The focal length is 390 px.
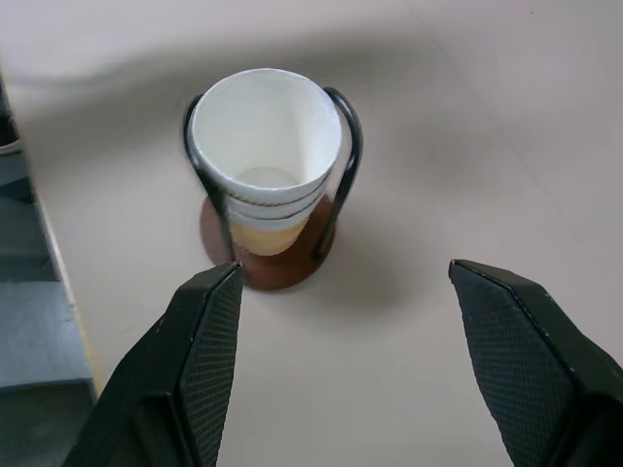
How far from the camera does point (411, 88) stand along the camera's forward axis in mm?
372

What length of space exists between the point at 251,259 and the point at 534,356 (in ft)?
0.789

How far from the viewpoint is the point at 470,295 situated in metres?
0.094

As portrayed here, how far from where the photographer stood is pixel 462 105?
372 millimetres

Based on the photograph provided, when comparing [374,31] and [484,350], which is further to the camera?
[374,31]

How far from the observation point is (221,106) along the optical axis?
201 mm

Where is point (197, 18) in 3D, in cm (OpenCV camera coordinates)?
(-10.6, -20.9, 37.0)

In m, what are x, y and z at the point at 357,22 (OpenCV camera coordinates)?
(0.053, -0.217, 0.392)

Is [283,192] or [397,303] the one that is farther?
[397,303]

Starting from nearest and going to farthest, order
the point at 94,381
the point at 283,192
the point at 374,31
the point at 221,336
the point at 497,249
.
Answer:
1. the point at 221,336
2. the point at 283,192
3. the point at 94,381
4. the point at 497,249
5. the point at 374,31

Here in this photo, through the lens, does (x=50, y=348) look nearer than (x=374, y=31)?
No

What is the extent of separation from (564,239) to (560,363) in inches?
13.15

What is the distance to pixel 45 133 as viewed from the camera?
0.314m

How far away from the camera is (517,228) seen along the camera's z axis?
13.21 inches

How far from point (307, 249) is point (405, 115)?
6.51 inches

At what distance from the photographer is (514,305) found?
7.4cm

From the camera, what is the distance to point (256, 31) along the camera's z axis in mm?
372

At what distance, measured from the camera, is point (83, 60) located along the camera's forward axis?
0.339m

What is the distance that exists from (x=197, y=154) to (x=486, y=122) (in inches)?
11.92

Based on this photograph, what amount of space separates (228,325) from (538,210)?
34.7cm

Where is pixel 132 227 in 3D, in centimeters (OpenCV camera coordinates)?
(-13.5, -0.5, 29.8)

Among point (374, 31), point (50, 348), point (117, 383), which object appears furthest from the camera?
point (50, 348)

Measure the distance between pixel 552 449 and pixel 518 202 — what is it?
0.325 m
